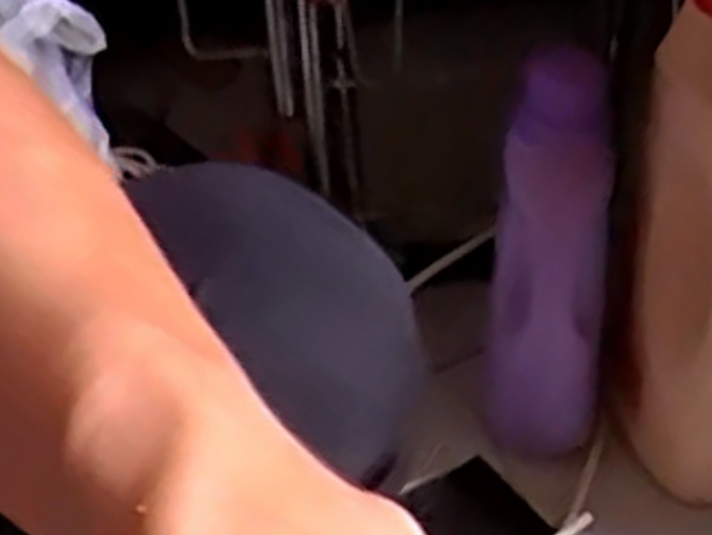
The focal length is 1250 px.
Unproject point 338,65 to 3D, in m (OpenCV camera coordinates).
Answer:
(-0.012, -0.147, 0.935)

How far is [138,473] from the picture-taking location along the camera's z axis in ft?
0.65

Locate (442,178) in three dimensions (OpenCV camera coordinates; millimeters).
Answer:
(67, -68, 969)

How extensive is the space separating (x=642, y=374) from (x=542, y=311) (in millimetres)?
108

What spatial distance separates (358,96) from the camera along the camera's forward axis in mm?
948

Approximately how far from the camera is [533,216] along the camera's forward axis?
0.78 meters

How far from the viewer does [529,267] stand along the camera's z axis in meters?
0.77

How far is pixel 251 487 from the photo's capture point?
0.20m

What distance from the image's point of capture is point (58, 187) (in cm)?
26.8

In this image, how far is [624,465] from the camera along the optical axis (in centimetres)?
86.7

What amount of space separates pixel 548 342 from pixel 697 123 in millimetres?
180

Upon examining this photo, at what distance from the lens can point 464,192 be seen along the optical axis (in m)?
0.97

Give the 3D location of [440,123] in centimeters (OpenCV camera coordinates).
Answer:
(6.5, -10.8, 95.6)

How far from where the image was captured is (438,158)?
0.96 metres
